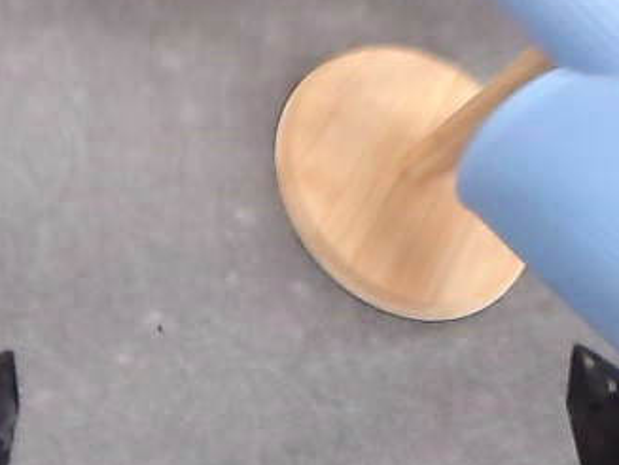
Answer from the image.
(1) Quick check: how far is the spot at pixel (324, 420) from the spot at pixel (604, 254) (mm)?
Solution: roughly 157 millimeters
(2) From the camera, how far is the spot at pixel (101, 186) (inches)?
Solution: Somewhere near 15.5 inches.
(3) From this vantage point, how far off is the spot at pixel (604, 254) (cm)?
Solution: Close to 29.7 centimeters.
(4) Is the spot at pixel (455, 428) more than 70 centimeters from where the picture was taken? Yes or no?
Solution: No
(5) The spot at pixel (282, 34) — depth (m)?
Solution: 0.464 meters or so.
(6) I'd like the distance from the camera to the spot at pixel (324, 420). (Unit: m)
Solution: Somewhere near 0.396 meters.
